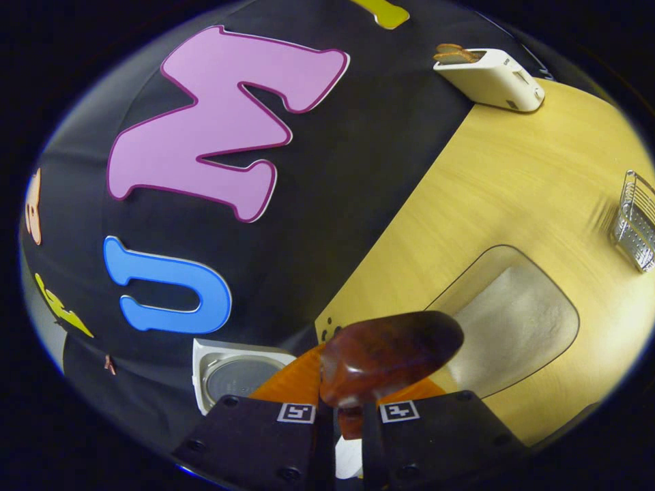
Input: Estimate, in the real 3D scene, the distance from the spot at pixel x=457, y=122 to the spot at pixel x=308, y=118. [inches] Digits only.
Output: 14.5
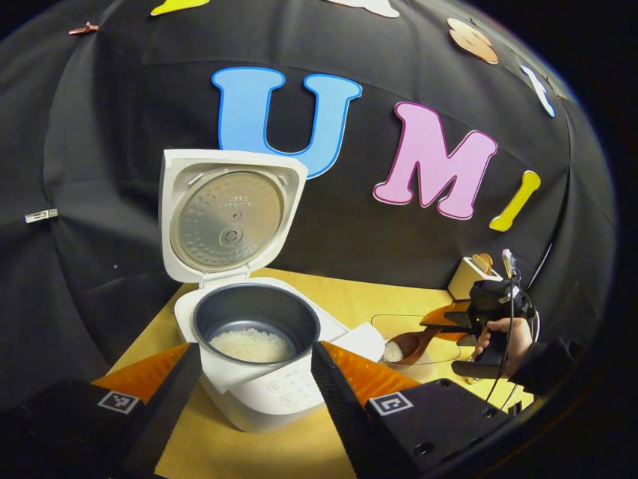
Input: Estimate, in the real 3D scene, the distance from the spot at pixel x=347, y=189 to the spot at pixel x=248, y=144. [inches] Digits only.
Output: 10.4
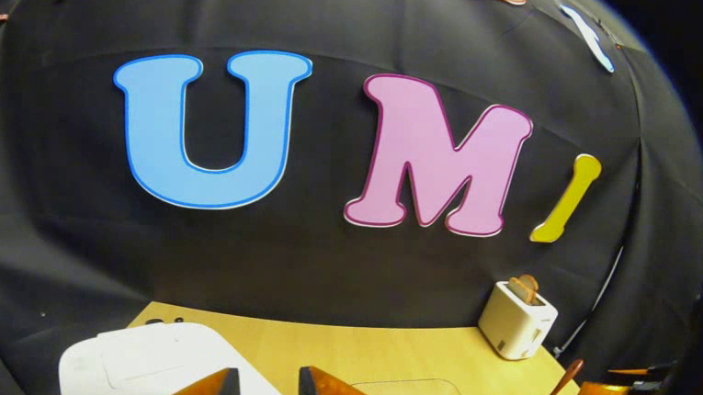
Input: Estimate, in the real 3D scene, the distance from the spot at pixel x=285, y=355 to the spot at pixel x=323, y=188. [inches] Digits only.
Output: 15.5
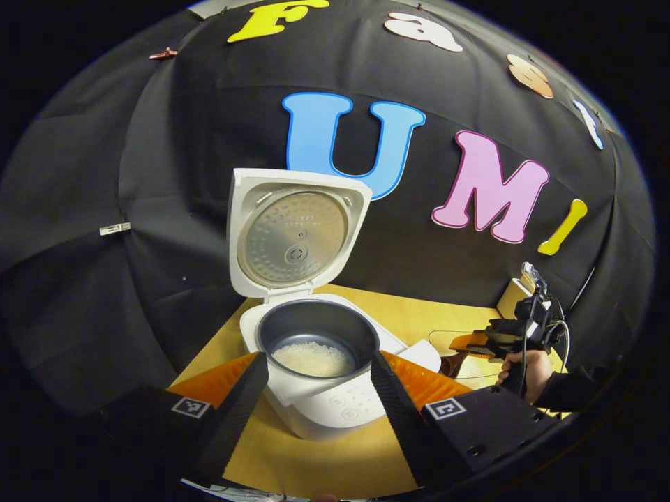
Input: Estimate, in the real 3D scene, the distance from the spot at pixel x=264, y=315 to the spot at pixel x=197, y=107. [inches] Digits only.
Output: 25.1
